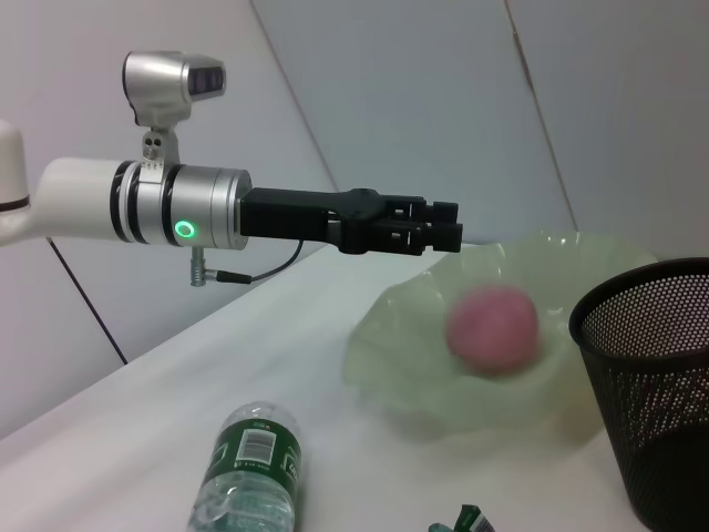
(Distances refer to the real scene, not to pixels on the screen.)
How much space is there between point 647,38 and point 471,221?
0.993 feet

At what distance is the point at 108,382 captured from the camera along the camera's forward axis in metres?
0.794

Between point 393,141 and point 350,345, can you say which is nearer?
point 350,345

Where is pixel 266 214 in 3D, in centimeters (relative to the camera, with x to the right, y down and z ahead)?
(-6.3, -3.5, 44.0)

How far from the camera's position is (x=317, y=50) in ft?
2.585

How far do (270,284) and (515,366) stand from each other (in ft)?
1.612

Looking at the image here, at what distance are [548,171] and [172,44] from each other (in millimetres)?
496

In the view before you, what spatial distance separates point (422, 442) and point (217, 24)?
2.024 feet

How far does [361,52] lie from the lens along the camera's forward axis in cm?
71.7

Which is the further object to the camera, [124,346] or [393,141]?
[124,346]

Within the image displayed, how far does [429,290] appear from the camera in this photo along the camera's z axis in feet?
1.820

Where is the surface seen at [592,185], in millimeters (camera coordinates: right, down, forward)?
(190, -68, 556)

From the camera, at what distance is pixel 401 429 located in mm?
473

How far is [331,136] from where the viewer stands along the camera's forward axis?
87.4cm

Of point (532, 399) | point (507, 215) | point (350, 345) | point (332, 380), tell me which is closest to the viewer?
point (532, 399)

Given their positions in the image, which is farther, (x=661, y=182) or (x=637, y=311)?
(x=661, y=182)

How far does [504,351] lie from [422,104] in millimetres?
324

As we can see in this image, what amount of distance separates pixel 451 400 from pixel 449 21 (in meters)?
0.347

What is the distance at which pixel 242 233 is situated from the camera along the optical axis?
449 mm

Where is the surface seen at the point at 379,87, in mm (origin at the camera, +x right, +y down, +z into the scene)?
(19, -195, 726)

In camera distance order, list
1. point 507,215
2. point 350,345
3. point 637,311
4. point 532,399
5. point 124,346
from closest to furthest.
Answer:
point 637,311 < point 532,399 < point 350,345 < point 507,215 < point 124,346

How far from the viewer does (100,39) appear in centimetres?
78.7

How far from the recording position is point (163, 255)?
87.0 centimetres
